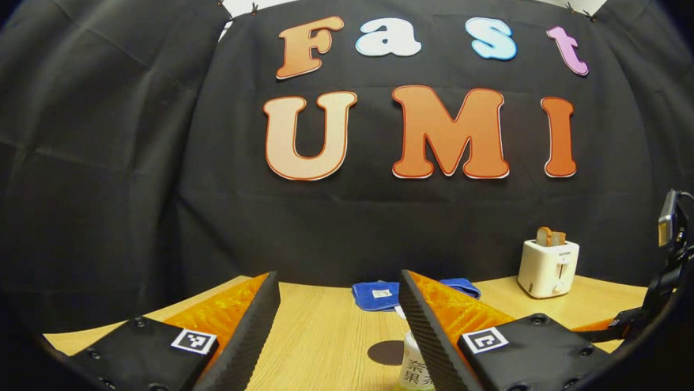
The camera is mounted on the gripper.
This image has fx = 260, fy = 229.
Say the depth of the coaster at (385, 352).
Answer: 0.381 meters
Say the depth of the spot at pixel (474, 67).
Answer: 0.683 meters
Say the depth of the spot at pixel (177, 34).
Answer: 0.627 meters
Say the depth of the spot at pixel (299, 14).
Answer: 0.798 meters
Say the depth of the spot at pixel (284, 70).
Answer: 0.789 meters
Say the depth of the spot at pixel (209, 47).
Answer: 0.831 meters
